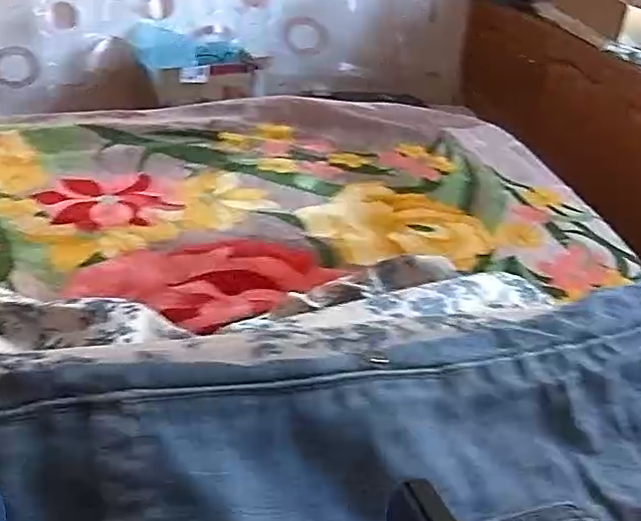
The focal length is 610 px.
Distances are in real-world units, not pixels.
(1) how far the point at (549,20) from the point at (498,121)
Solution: 1.3 ft.
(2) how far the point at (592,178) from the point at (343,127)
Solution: 2.8 ft.
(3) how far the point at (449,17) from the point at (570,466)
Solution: 6.8 ft.
